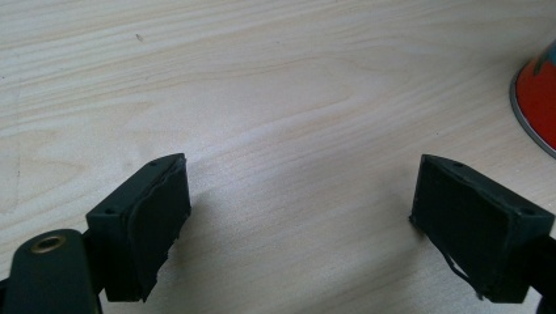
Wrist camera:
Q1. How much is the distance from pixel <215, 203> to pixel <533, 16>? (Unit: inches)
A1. 7.7 in

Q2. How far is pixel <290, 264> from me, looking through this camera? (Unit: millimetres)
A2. 95 mm

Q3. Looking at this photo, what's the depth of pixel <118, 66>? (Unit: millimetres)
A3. 137 mm

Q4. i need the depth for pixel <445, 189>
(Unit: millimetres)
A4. 77 mm

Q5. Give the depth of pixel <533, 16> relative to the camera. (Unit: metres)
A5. 0.156 m

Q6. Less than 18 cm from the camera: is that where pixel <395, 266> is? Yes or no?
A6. yes

